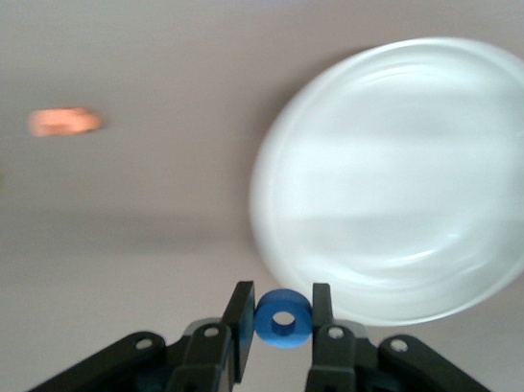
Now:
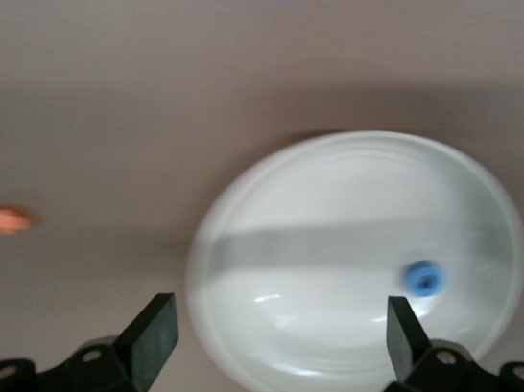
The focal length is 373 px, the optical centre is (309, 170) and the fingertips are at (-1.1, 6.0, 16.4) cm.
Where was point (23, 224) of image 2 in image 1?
[91, 123]
